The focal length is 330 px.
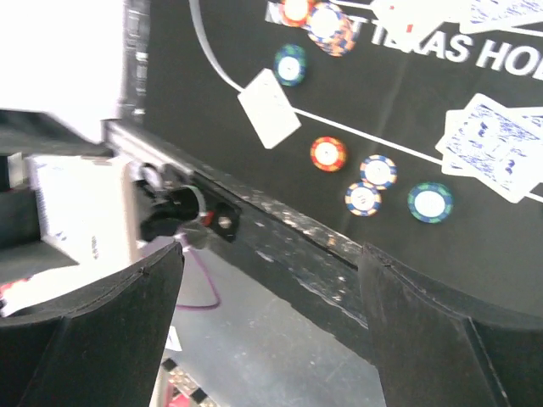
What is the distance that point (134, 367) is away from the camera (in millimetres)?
97

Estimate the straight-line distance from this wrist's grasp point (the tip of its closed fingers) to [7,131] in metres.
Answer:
0.169

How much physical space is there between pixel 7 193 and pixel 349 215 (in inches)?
13.53

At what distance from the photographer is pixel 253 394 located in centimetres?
64.8

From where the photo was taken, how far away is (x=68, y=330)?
0.216 ft

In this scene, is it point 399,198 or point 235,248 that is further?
point 235,248

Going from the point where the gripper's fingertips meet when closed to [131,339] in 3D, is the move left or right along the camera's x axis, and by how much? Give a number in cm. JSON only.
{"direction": "left", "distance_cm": 3.9}

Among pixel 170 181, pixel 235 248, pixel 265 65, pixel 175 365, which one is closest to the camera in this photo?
pixel 265 65

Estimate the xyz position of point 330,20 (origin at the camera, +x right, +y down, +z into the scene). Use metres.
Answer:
(0.062, -0.198, 0.351)

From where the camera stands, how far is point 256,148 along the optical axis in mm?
486

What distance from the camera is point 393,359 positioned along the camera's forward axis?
0.104 m

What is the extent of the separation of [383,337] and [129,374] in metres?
0.081

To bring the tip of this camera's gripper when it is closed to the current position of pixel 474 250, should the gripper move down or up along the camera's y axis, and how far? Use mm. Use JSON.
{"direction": "down", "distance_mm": 26}

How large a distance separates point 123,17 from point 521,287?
2.360ft

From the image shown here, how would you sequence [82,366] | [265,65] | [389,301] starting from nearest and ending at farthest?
[82,366] → [389,301] → [265,65]

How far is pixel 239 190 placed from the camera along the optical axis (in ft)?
1.743

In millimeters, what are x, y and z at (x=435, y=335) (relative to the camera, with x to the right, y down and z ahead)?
(38, 30, 77)

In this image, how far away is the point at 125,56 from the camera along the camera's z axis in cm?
62.0

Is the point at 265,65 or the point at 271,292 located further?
the point at 271,292

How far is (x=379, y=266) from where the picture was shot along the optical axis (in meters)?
0.118

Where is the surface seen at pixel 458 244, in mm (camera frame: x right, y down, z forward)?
(199, 40, 352)

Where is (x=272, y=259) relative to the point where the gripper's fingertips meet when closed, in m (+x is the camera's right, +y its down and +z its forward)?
(0.003, 0.063, 0.375)

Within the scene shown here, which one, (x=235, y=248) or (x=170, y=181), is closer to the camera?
(x=235, y=248)

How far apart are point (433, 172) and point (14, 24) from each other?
2.156 ft

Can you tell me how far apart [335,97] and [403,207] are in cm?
15.1

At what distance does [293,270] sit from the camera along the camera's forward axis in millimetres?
508

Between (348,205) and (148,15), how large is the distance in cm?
46.2
